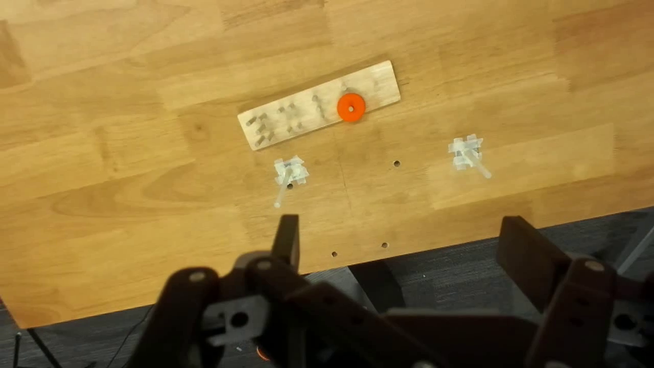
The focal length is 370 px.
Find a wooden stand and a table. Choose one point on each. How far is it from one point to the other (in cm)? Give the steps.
Wooden stand: pixel (307, 110), depth ≈ 50.4 cm
Table: pixel (154, 169), depth ≈ 54.5 cm
Difference across the image ≈ 23.8 cm
Depth difference = 54.5 - 50.4 = 4.1 cm
Distance = √(difference across the image² + depth difference²) = √(23.8² + 4.1²) = 24.2 cm
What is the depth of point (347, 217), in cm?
57.4
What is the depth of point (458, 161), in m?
0.54
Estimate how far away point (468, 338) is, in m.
0.09
